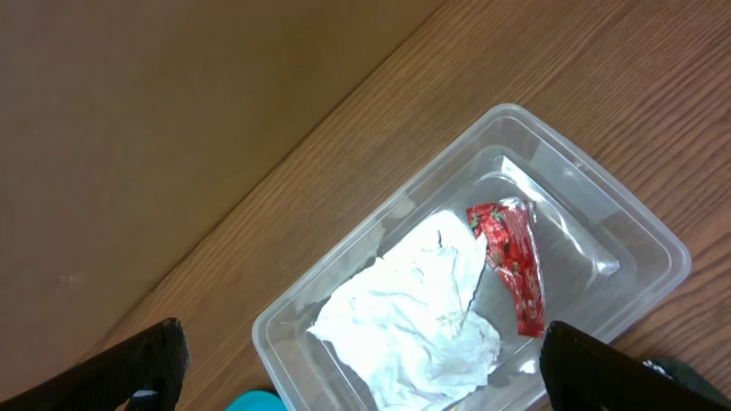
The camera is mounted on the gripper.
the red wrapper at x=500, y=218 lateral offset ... Right: 5 inches
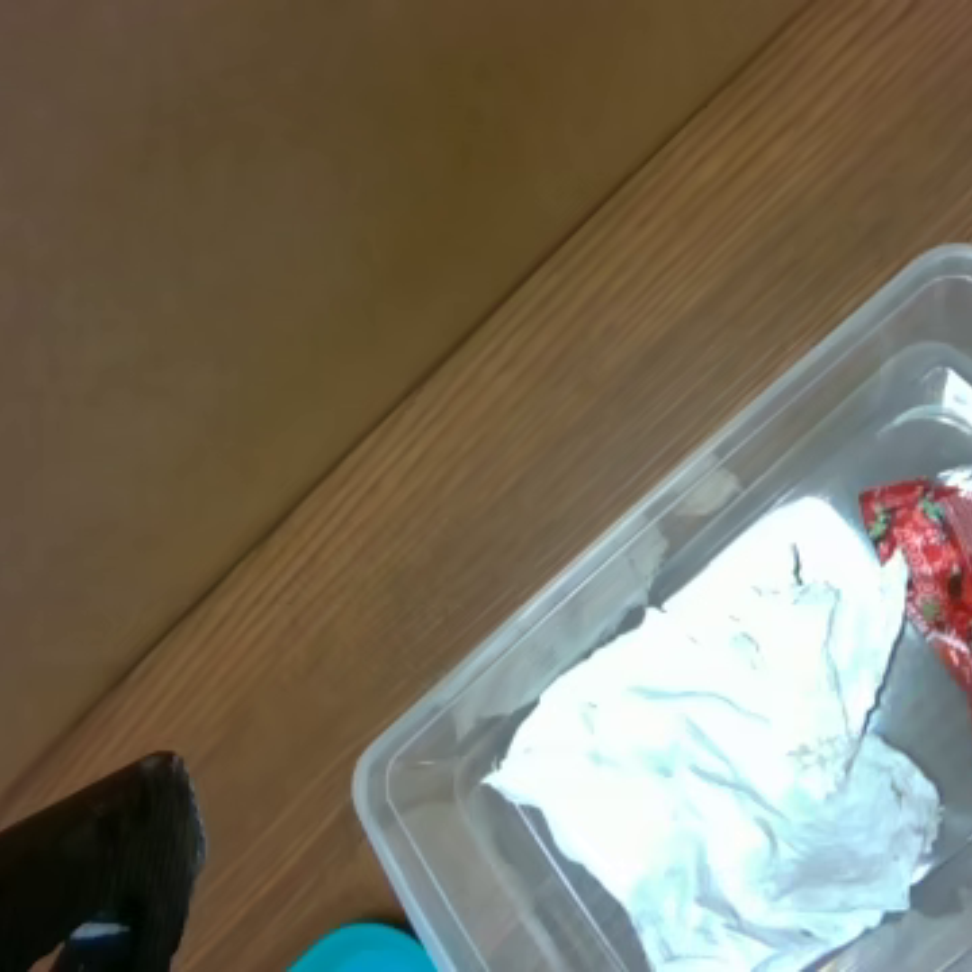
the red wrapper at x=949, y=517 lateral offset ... Right: 5 inches
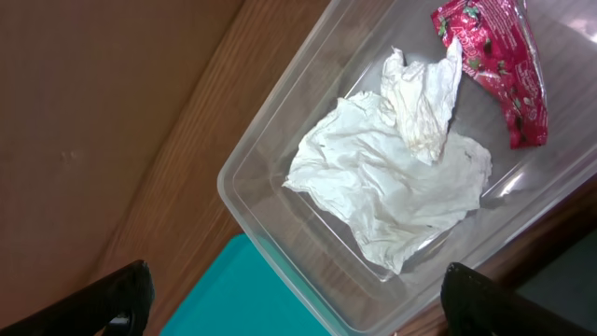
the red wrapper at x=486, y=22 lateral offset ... Right: 6 inches
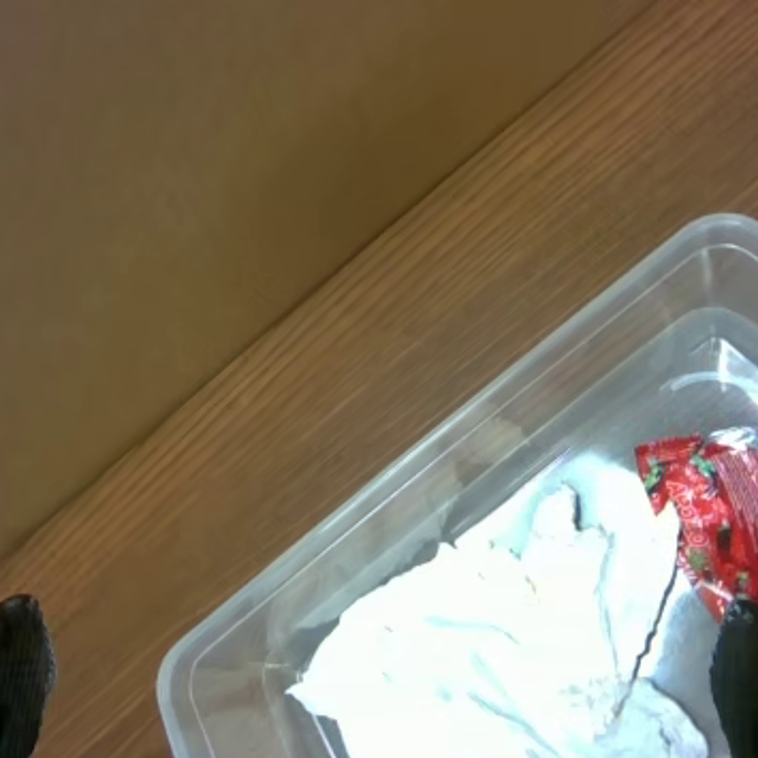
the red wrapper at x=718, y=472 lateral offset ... Right: 6 inches
